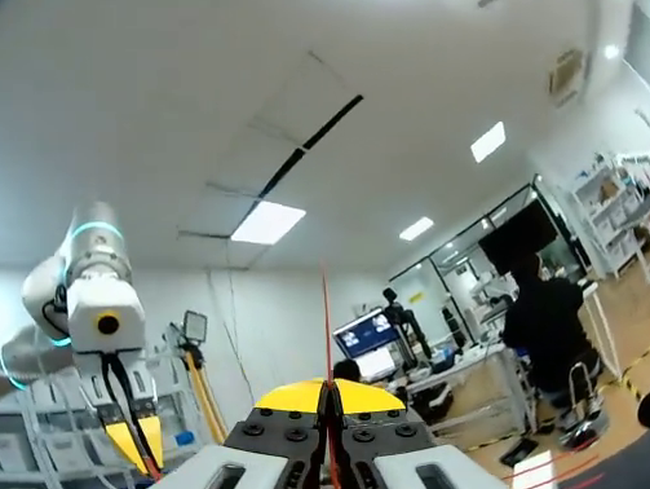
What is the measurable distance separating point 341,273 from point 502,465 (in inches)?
165.51

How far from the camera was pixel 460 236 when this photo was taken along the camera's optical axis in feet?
17.782

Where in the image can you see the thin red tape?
(327, 324)

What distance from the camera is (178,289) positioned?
2.476 meters

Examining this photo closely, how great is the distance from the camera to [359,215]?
3.423 m

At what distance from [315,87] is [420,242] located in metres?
4.511

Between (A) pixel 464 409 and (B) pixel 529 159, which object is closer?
(A) pixel 464 409

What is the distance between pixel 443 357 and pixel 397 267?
14.621 ft

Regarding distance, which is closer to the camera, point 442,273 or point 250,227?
point 250,227

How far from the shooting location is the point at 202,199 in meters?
1.993

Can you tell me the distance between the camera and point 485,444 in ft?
4.515

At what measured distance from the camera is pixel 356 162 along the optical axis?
2448mm

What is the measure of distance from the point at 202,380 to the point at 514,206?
21.246 feet

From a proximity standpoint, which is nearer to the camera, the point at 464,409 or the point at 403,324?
the point at 464,409

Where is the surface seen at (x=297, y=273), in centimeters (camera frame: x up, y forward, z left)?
(-44.0, 412.1, 41.3)

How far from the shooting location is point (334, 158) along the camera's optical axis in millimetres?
2288

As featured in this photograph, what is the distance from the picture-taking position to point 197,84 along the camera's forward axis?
1.183 metres

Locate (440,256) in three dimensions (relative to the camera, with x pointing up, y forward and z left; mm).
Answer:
(-246, 5619, -2523)
